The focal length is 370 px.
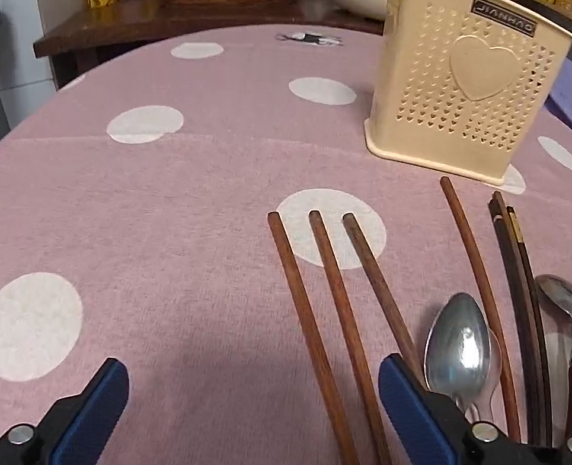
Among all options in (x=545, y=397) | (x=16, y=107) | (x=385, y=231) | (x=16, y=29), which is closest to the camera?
(x=545, y=397)

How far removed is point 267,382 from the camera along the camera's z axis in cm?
15.4

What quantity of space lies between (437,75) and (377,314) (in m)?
0.172

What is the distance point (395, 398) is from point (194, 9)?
75.7cm

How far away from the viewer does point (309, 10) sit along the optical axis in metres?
0.660

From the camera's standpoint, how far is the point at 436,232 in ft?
0.763

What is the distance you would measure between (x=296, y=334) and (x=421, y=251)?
101mm

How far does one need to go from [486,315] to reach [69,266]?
24.8cm

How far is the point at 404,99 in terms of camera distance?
0.247 meters

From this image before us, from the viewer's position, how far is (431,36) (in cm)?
20.6

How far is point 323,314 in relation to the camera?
7.16 inches

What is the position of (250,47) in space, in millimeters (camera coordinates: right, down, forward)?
(-44, -255, 452)

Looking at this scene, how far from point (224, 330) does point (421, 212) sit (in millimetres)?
159

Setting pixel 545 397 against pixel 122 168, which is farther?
pixel 122 168

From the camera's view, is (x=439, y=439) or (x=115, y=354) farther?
(x=115, y=354)

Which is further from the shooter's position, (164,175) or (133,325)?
(164,175)

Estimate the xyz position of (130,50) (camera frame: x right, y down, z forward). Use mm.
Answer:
(-302, -374, 617)

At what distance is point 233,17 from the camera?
1.903ft

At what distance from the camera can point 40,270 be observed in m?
0.180

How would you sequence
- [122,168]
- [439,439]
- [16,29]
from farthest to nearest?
1. [16,29]
2. [122,168]
3. [439,439]

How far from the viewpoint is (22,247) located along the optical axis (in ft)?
0.621

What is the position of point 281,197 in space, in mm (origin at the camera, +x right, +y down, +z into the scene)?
(-3, -23, 239)

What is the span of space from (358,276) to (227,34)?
0.454m
